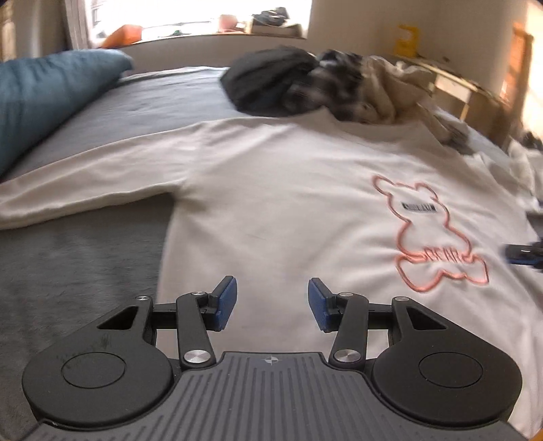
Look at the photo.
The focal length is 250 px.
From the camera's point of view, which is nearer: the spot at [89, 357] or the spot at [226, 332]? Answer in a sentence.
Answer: It looks like the spot at [89, 357] is nearer.
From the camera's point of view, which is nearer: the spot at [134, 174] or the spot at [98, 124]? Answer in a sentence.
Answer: It looks like the spot at [134, 174] is nearer.
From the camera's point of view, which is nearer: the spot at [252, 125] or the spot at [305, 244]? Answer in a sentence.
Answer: It looks like the spot at [305, 244] is nearer.
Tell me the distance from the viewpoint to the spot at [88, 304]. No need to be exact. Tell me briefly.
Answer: Roughly 6in.
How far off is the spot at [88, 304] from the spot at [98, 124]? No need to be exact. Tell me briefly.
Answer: 17in or so.
